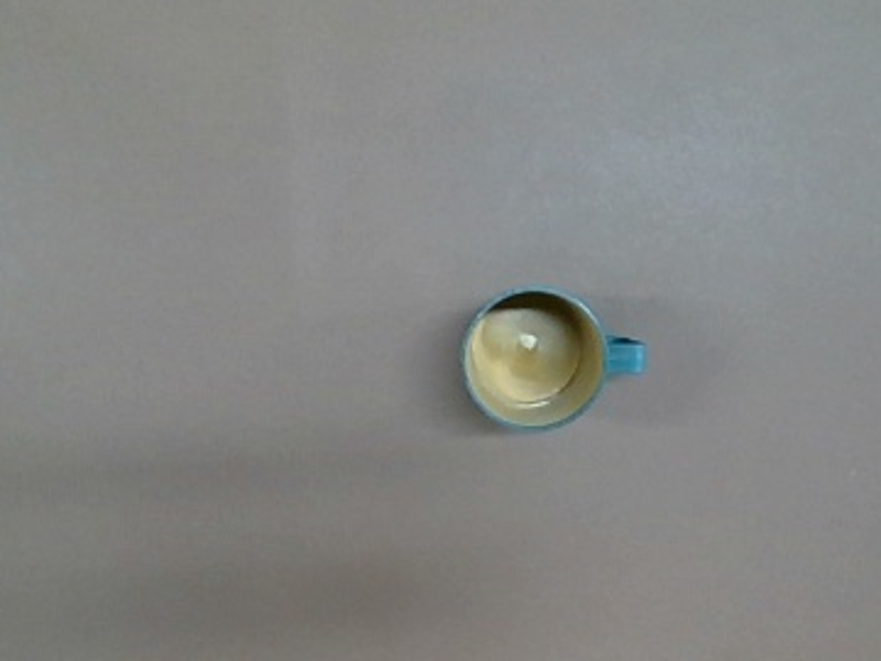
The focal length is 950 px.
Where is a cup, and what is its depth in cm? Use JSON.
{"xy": [539, 358], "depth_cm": 62.5}
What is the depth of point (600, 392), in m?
0.633
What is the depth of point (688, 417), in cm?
63.5
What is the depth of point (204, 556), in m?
0.661
